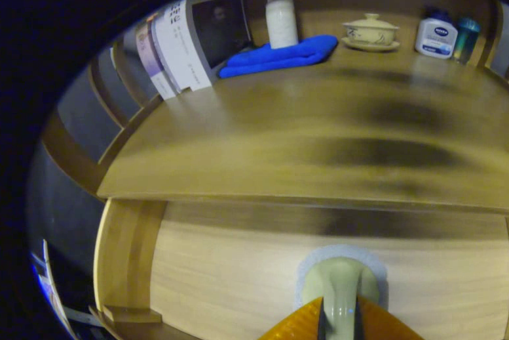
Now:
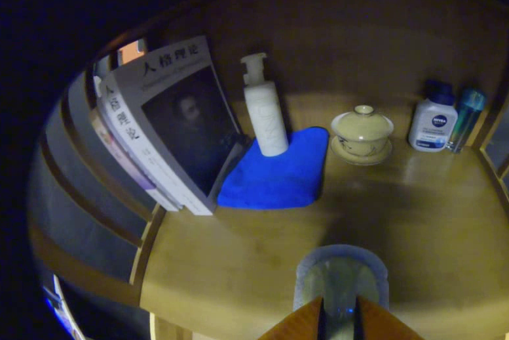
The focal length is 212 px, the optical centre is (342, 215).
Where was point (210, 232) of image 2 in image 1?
[204, 105]
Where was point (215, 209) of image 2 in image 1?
[216, 81]
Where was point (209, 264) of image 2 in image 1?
[192, 118]
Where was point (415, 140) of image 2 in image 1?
[421, 45]
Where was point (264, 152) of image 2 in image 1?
[274, 45]
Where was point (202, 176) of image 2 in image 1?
[211, 58]
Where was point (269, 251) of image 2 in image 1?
[264, 93]
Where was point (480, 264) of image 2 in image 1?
[508, 129]
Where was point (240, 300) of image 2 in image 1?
[212, 136]
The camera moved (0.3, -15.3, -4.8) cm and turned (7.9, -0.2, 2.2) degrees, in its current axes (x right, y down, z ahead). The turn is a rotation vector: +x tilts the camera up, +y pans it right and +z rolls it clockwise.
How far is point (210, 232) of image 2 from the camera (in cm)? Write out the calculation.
In image 1: (204, 105)
Lens distortion: too large to triangulate
Depth ≈ 23.7 cm
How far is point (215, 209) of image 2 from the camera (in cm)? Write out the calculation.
In image 1: (216, 81)
Lens distortion: too large to triangulate
Depth ≈ 25.7 cm
